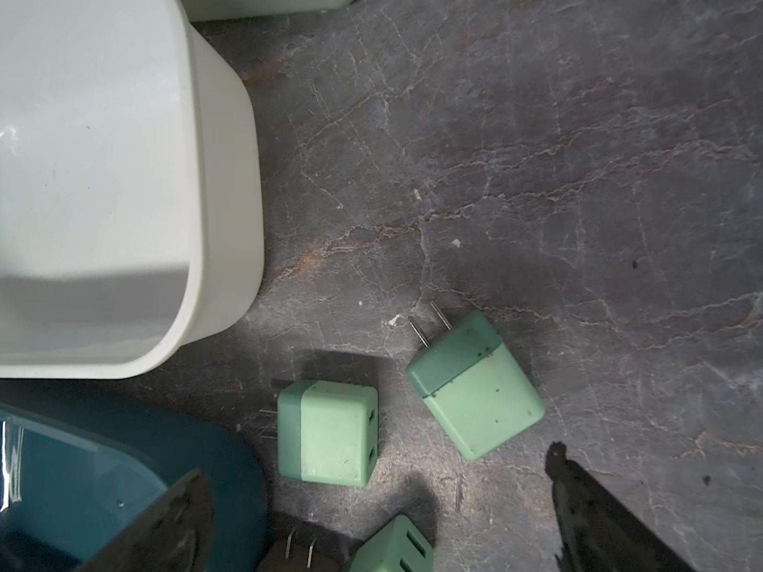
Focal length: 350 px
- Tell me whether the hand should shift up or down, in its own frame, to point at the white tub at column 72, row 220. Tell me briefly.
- Move the gripper up.
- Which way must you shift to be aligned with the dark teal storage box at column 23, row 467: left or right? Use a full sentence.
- Measured against the claw, the dark teal storage box at column 23, row 467 lies left.
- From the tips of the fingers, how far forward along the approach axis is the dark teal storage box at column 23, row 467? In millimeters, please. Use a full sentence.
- The dark teal storage box at column 23, row 467 lies ahead of the gripper tips, along the gripper axis, by 118 millimeters.
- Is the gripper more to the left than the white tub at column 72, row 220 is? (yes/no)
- no
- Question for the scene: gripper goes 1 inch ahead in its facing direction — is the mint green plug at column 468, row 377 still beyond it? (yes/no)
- yes
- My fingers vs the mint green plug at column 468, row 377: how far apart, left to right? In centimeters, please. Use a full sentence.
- To be in line with the mint green plug at column 468, row 377, the fingertips should slide 3.6 centimeters right.
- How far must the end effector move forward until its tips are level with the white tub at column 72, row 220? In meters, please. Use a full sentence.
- In the pointing direction, the distance still to close between the jaws and the white tub at column 72, row 220 is 0.169 meters.
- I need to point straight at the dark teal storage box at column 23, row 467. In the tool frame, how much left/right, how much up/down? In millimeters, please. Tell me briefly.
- Shift 266 millimeters left and 132 millimeters down.
